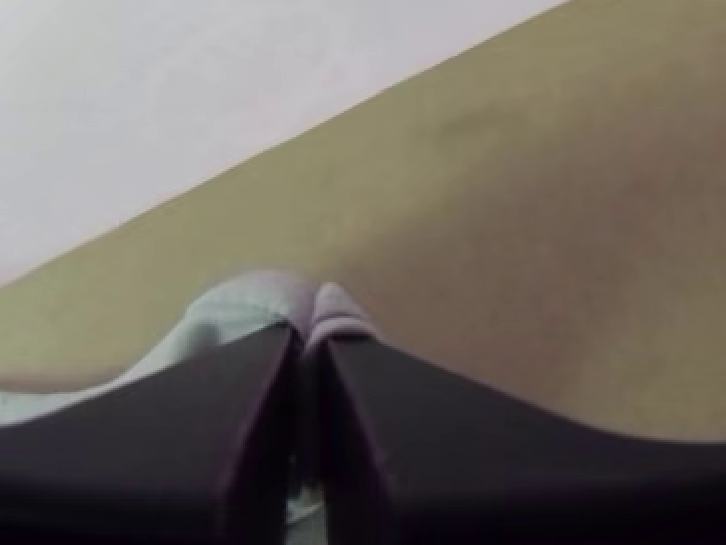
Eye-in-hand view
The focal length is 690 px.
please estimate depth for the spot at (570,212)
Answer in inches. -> 7.7in
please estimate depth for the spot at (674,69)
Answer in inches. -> 8.0in
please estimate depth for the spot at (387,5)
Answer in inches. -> 10.1in
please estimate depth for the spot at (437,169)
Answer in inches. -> 9.0in
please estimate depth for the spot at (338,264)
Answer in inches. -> 8.8in
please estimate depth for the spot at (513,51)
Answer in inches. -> 9.6in
